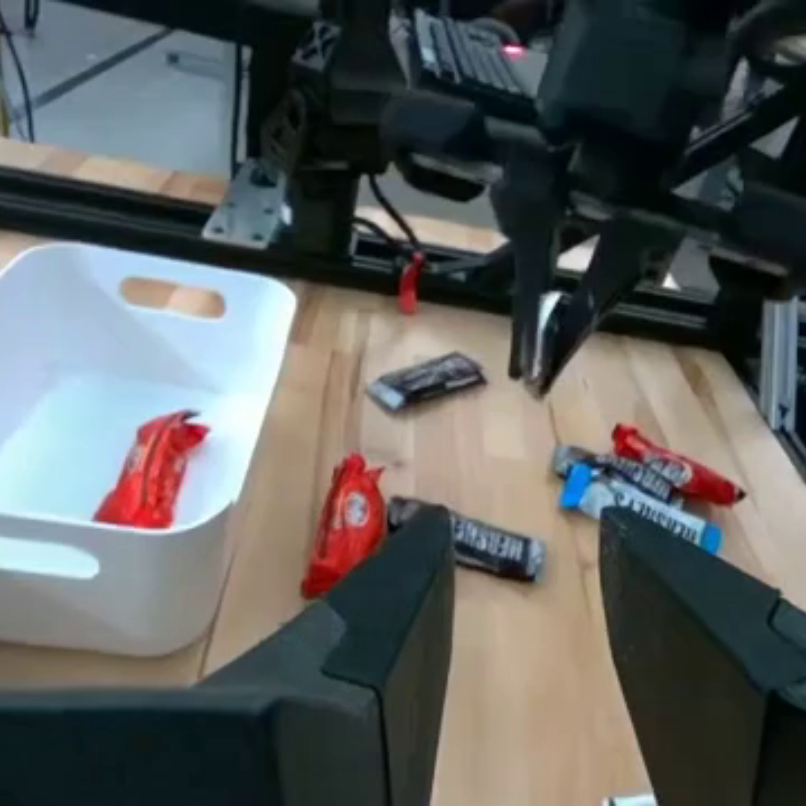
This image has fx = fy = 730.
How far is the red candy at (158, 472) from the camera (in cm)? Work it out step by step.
Actual size ≈ 2.7 cm
Edge pixels: (129, 458), (181, 484)
Size in the image = √((181 − 129)² + (484 − 458)²) = 58 px
Distance = focal length × actual size ÷ size in the image = 730 × 2.7 ÷ 58 = 34.0 cm
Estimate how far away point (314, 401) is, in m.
0.449
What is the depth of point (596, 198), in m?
0.290
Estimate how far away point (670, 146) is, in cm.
25.6
